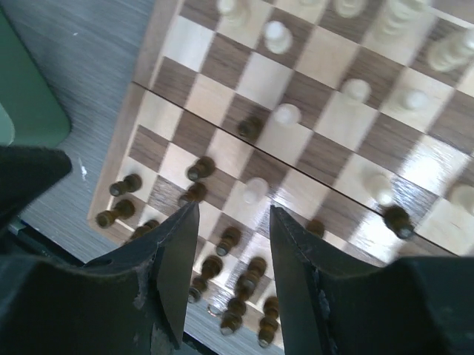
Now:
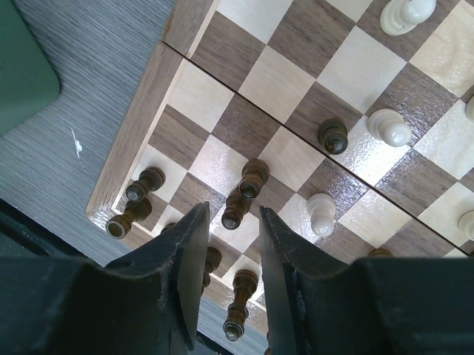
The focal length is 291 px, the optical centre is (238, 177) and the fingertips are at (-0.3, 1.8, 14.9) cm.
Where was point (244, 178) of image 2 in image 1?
[197, 173]
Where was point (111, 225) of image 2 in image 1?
[100, 218]
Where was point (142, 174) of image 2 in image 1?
[124, 179]
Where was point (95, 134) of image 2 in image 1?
[96, 160]
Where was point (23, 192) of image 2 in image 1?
[43, 215]
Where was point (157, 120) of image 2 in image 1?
[132, 137]
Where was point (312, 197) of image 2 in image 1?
[249, 181]
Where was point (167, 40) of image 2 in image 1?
[135, 79]
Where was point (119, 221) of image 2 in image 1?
[106, 214]
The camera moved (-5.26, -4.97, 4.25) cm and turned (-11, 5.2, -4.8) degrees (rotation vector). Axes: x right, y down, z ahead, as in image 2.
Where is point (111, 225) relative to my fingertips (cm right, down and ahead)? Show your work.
Match in image 1: (100, 218)
Lens distortion: small
Without the rotation = (100, 218) rotated by (11, -5.2, 4.8) degrees = (66, 149)
Disparity in y = 149 - 225 = -76 px
Pixels from centre = 149 - 177 = -28 px
Depth = (focal length * move down - pixels from centre * move ahead) / disparity = (291 * (-4.97) - (-28) * 4.25) / (-76) = (-1446.27 - (-119)) / (-76) = -1327.27 / (-76) = 17.5 cm
Right of the camera = (x - centre x) * depth / focal length = (111 - 238) * 17.5 / 291 = -7.6 cm
Down from the camera = (y - centre y) * depth / focal length = (225 - 177) * 17.5 / 291 = 2.9 cm
From the fingertips = (right, down, depth) - fingertips = (-7.6, 2.9, 17.5) - (-0.3, 1.8, 14.9) = (-7.3, 1.1, 2.6) cm
Would closing now pinch that exact spot? no
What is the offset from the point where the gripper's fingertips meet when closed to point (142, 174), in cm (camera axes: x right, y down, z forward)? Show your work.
Match in image 1: (124, 179)
Lens distortion: small
Without the rotation = (124, 179) rotated by (11, -5.2, 4.8) degrees = (92, 110)
Disparity in y = 110 - 174 = -64 px
Pixels from centre = 110 - 177 = -67 px
Depth = (focal length * move down - pixels from centre * move ahead) / disparity = (291 * (-4.97) - (-67) * 4.25) / (-64) = (-1446.27 - (-284.75)) / (-64) = -1161.52 / (-64) = 18.1 cm
Right of the camera = (x - centre x) * depth / focal length = (142 - 238) * 18.1 / 291 = -6.0 cm
Down from the camera = (y - centre y) * depth / focal length = (174 - 177) * 18.1 / 291 = -0.2 cm
From the fingertips = (right, down, depth) - fingertips = (-6.0, -0.2, 18.1) - (-0.3, 1.8, 14.9) = (-5.7, -2.0, 3.2) cm
Would closing now pinch that exact spot? no
